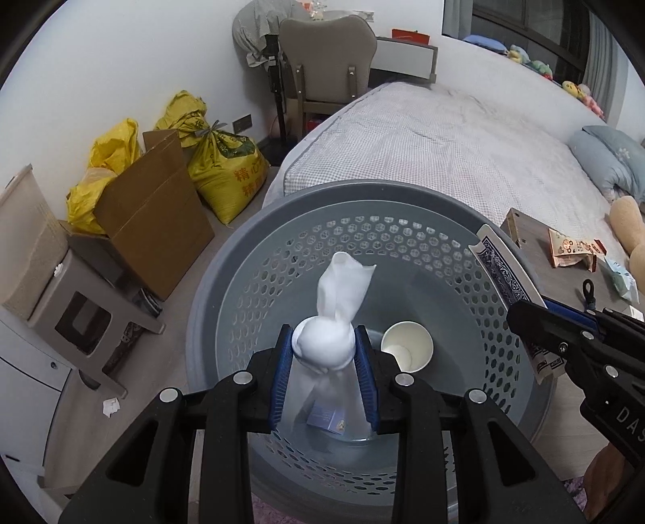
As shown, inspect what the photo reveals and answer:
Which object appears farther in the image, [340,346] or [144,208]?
[144,208]

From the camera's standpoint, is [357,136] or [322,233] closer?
[322,233]

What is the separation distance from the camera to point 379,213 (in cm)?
23.3

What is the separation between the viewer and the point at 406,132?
22.39 inches

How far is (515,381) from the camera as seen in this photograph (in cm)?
13.6

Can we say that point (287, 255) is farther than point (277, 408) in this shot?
Yes

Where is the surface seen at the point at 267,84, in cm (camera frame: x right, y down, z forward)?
(-36.4, -120.3, 125.0)

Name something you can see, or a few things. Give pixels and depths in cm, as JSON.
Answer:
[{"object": "grey basket", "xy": [226, 290], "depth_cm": 16.7}]

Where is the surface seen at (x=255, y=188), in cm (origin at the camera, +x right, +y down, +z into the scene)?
(-33.7, -40.6, 115.5)

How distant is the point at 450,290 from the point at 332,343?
19.7 cm

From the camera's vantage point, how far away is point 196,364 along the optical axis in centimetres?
11.9

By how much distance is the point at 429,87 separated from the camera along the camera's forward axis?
3.287 feet

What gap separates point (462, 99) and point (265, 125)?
1.271 m

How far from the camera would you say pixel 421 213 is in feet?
0.720

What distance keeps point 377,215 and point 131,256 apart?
801 millimetres

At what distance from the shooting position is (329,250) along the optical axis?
0.259 m

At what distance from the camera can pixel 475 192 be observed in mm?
417

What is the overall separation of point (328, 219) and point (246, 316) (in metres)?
0.115
